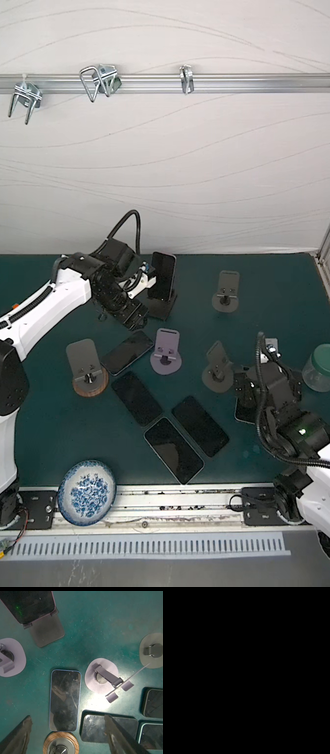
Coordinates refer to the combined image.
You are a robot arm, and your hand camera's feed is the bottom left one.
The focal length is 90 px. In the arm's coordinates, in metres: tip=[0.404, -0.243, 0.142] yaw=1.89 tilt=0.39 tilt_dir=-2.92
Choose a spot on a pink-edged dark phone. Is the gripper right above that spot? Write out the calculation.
Pink-edged dark phone: at (26, 606)
Spot straight below the gripper: (65, 688)
Offset right in the image ≈ -0.057 m
Offset up in the image ≈ 0.134 m
Image right, in the arm's axes = (cos(yaw), sin(yaw)) = (cos(1.89), sin(1.89)) = (-0.314, 0.949)
Image up, in the arm's axes = (-sin(yaw), cos(yaw)) = (-0.949, -0.314)
Move = offset right × image right + offset up × image up = -0.057 × (-0.314, 0.949) + 0.134 × (-0.949, -0.314) = (-0.109, -0.096) m
New position = tip + move = (0.404, -0.243) + (-0.109, -0.096) = (0.295, -0.339) m
Distance to move = √((-0.109)² + (-0.096)²) = 0.145 m
Lined up (within 0.02 m)? 0.145 ≥ 0.02, so no
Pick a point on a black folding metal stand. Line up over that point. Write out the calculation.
Black folding metal stand: at (48, 632)
Spot straight below the gripper: (65, 688)
Offset right in the image ≈ -0.040 m
Offset up in the image ≈ 0.125 m
Image right, in the arm's axes = (cos(yaw), sin(yaw)) = (cos(1.89), sin(1.89)) = (-0.314, 0.949)
Image up, in the arm's axes = (-sin(yaw), cos(yaw)) = (-0.949, -0.314)
Move = offset right × image right + offset up × image up = -0.040 × (-0.314, 0.949) + 0.125 × (-0.949, -0.314) = (-0.106, -0.077) m
New position = tip + move = (0.404, -0.243) + (-0.106, -0.077) = (0.298, -0.320) m
Distance to move = √((-0.106)² + (-0.077)²) = 0.131 m
Lined up already (within 0.02 m)? 0.131 ≥ 0.02, so no
